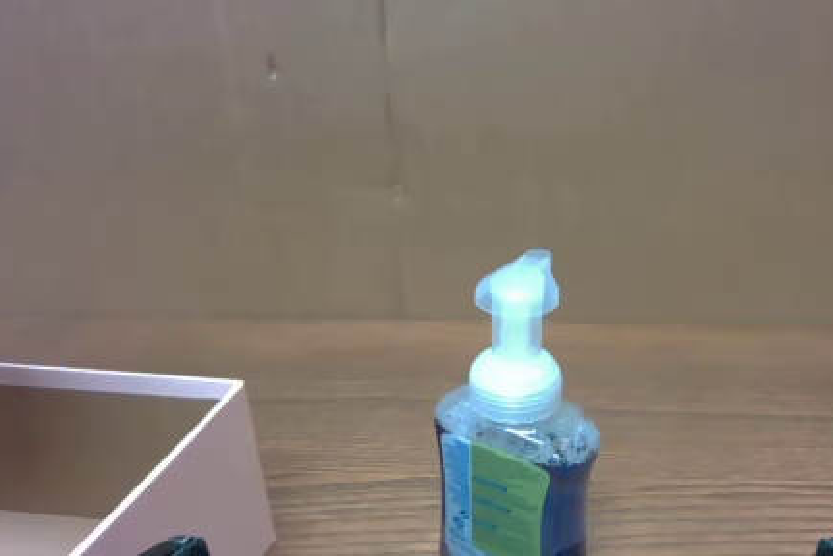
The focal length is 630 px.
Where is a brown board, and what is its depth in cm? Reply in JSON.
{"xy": [760, 157], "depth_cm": 55.9}
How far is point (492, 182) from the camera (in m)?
0.576
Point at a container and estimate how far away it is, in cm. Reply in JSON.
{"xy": [180, 481], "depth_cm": 26.1}
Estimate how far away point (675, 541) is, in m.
0.358
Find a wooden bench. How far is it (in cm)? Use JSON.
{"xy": [760, 504], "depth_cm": 38.7}
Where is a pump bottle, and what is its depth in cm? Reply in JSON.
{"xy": [517, 454], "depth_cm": 27.5}
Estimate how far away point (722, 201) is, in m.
0.578
